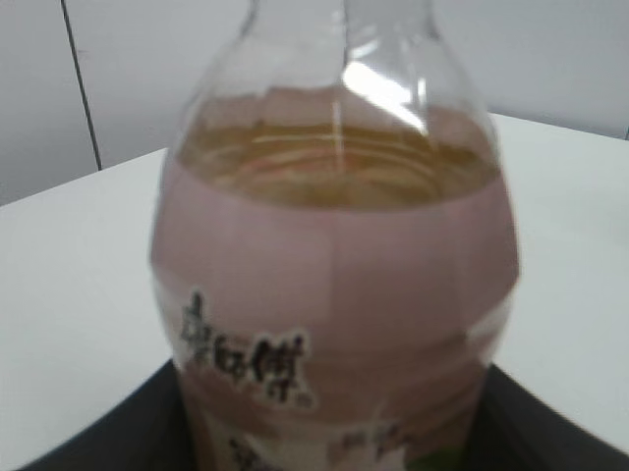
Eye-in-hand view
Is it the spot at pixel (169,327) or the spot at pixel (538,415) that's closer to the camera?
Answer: spot at pixel (538,415)
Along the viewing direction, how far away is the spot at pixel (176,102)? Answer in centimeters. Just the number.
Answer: 52.5
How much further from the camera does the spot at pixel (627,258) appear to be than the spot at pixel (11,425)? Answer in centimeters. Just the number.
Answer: 12.0
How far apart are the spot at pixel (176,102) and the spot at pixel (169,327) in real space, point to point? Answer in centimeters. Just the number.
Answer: 33.1
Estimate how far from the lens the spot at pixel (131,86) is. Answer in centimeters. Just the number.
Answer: 48.5
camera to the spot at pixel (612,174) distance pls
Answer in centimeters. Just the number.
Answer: 44.2
